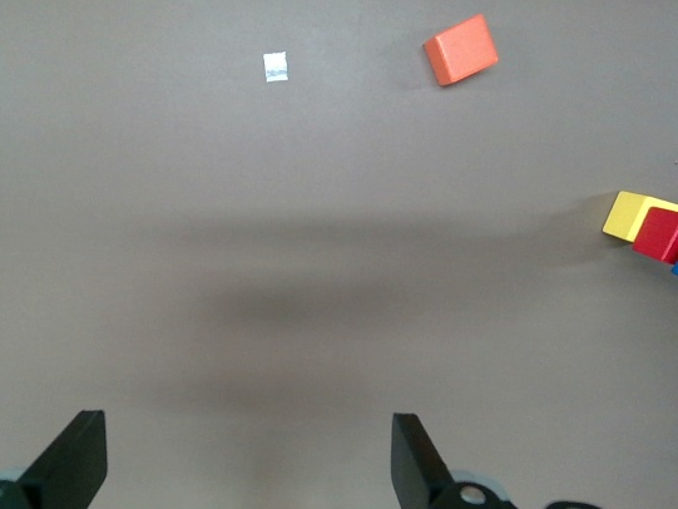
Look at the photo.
Distance from the claw tips to the small pale scrap seen at (x=275, y=64) is estimated at 17.7 in.
